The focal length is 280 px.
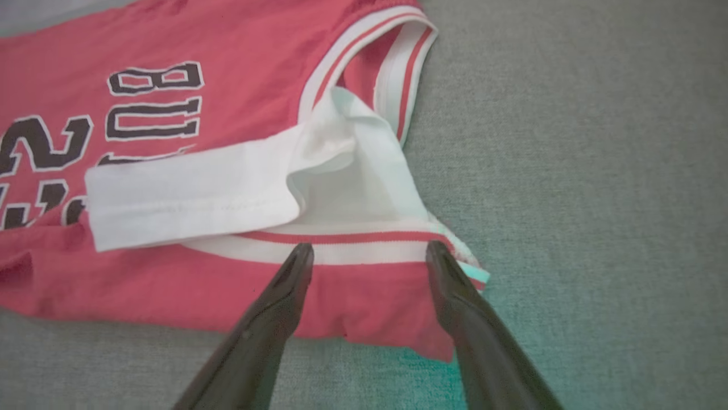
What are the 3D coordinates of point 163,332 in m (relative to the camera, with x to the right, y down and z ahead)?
(-0.092, 0.048, 0.125)

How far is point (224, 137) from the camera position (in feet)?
0.480

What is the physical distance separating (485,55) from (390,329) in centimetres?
15.4

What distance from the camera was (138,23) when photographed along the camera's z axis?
0.195 meters

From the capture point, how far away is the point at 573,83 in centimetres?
14.4

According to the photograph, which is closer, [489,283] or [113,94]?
[489,283]

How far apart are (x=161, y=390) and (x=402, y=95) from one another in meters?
0.179

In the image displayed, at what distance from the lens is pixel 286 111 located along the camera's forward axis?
144 mm

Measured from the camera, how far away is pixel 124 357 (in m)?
0.124

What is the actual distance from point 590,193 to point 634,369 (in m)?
0.075

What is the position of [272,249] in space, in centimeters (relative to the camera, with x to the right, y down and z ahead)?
(-3.8, 0.9, 11.6)

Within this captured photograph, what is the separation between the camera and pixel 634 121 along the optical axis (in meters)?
0.135

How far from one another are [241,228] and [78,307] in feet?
0.272

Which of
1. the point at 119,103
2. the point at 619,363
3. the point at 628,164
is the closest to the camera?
the point at 619,363

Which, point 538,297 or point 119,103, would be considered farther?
point 119,103

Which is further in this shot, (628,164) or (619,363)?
(628,164)

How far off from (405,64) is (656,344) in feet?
0.564

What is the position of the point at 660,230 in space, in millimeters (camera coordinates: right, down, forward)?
(131, 1, 118)

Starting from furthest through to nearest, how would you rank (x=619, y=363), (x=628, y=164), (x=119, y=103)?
(x=119, y=103) > (x=628, y=164) > (x=619, y=363)

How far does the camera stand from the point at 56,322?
0.132 meters

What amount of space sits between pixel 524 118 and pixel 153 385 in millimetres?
215

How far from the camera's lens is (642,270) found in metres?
0.115

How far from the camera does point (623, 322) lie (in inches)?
4.34
